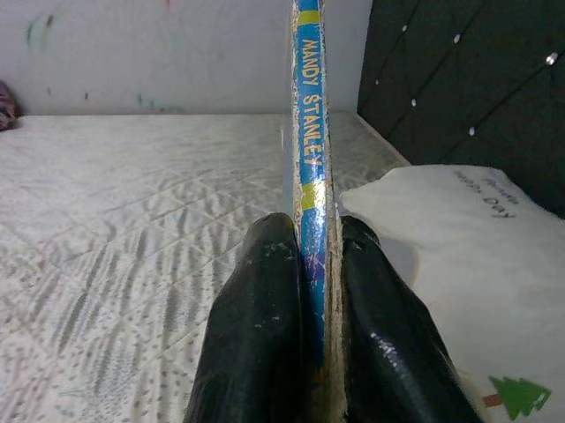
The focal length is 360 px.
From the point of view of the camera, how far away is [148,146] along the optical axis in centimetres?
105.2

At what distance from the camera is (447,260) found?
475 millimetres

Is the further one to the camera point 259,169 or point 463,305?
point 259,169

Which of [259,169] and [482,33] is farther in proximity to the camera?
[259,169]

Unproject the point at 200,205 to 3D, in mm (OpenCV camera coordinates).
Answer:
(-189, -13, 802)

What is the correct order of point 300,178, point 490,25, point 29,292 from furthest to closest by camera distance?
point 490,25 > point 29,292 > point 300,178

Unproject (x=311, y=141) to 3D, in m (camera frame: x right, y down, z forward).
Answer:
(0.007, -0.019, 0.099)

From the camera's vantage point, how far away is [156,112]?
1313 mm

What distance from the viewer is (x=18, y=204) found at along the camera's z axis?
2.563 ft

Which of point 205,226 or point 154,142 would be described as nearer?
point 205,226

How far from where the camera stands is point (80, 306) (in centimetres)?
55.0

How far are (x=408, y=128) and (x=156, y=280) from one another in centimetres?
79.1

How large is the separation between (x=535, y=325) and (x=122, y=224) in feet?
2.306

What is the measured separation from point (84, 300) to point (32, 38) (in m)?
1.031

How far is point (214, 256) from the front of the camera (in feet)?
2.164

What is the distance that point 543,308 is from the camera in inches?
15.27

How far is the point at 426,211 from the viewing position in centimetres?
55.6

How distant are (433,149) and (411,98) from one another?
0.183 metres

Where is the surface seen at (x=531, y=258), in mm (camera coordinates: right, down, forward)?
(302, 58, 438)

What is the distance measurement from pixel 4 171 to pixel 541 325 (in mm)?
1136

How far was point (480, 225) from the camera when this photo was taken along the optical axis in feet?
1.637

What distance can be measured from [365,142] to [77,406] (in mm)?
992

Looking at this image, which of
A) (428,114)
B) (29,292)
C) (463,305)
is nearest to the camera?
(463,305)
